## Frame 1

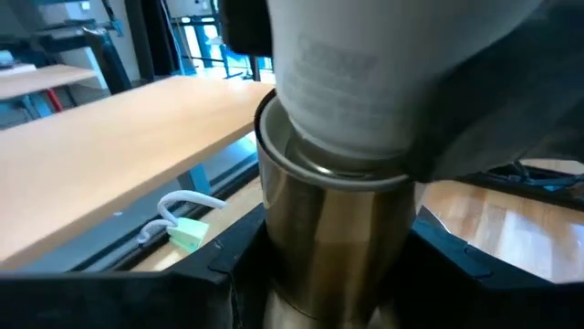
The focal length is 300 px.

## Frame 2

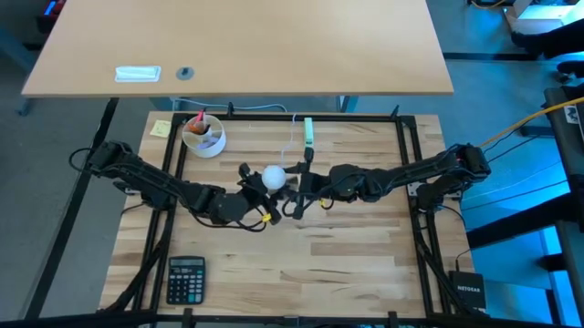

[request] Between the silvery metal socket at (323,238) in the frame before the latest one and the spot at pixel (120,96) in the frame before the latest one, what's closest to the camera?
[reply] The silvery metal socket at (323,238) in the frame before the latest one.
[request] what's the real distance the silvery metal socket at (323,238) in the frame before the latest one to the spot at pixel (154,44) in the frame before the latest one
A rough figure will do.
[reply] 305 cm.
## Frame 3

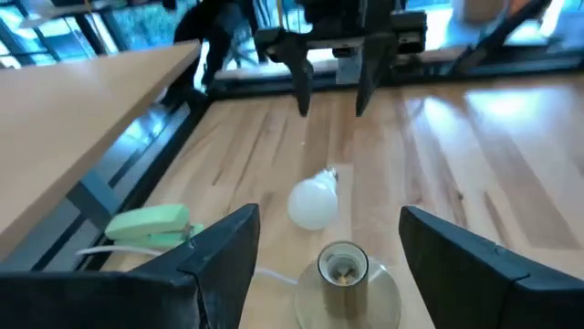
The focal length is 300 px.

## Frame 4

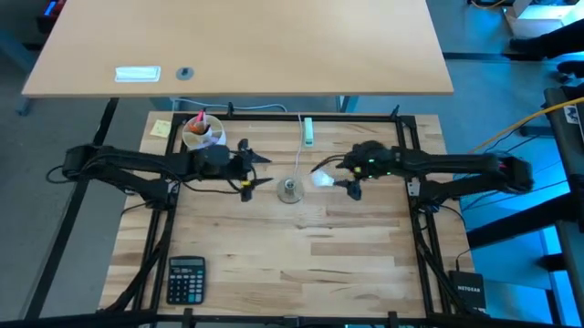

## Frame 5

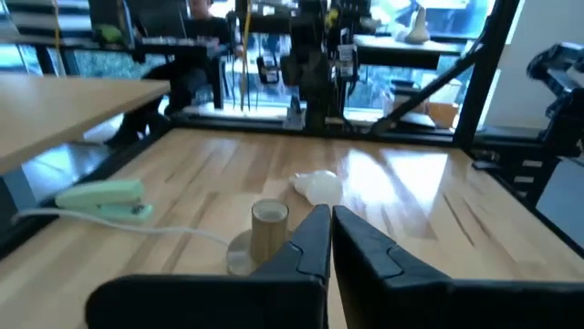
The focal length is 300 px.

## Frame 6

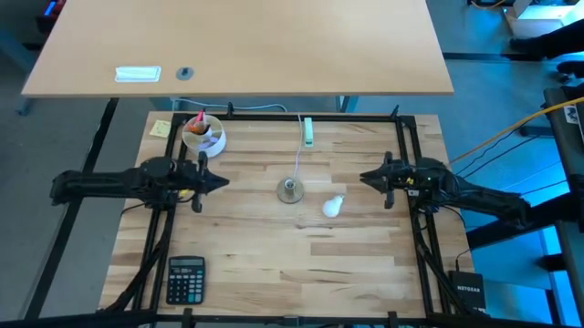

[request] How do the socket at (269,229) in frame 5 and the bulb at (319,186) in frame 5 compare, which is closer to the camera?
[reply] The socket.
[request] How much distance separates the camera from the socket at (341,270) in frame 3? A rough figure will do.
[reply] 23 cm.
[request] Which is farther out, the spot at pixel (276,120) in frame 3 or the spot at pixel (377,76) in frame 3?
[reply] The spot at pixel (276,120) in frame 3.
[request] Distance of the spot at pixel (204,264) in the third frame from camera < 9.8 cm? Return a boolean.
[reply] True
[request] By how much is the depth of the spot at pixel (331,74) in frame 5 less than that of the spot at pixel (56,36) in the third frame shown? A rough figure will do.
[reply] 188 cm.
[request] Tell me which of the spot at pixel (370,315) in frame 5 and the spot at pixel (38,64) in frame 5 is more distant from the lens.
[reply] The spot at pixel (38,64) in frame 5.
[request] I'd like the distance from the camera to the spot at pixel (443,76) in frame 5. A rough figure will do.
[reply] 69 cm.
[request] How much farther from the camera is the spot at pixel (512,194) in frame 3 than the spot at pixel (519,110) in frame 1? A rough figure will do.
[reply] 31 cm.
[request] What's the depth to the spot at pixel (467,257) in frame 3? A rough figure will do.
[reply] 7 cm.
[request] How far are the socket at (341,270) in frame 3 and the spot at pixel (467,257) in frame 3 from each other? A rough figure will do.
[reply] 18 cm.
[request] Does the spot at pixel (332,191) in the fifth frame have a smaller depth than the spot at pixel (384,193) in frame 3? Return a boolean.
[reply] False
